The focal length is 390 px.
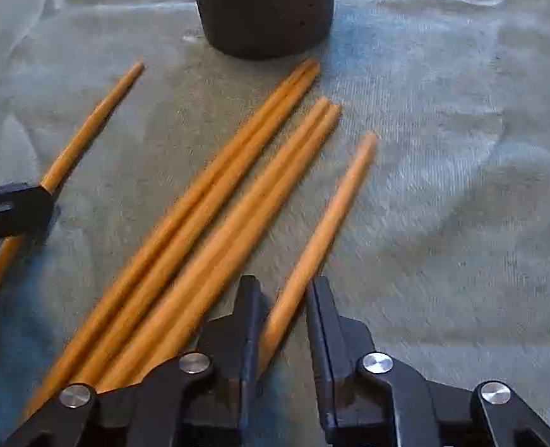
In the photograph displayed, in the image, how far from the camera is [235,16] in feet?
0.54

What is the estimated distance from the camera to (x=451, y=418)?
6.8 centimetres

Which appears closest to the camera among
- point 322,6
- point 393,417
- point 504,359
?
point 393,417

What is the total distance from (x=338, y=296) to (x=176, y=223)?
0.07m

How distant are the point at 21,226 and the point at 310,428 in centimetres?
13.2

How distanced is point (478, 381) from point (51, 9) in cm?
36.2

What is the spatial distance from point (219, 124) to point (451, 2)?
0.17 m

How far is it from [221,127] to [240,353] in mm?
109

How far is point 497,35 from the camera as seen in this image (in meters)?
0.19

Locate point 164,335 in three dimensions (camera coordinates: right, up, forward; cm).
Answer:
(-3.7, -3.8, 12.3)

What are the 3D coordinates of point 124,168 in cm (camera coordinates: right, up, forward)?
(-6.7, 2.4, 16.2)

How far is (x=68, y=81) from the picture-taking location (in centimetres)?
19.4

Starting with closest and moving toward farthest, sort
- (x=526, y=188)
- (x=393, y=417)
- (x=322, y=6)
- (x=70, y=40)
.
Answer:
(x=393, y=417)
(x=526, y=188)
(x=322, y=6)
(x=70, y=40)

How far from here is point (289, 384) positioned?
0.12m

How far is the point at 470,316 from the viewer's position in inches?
4.78

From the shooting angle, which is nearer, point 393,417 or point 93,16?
point 393,417

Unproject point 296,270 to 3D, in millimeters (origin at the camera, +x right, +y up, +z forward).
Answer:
(7, -16, 131)

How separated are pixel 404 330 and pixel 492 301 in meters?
0.04

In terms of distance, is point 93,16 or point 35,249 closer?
point 35,249

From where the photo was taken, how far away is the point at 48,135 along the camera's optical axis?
17.6cm

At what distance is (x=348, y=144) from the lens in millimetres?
158

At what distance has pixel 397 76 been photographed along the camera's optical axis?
0.572 feet

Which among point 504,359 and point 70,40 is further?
point 70,40
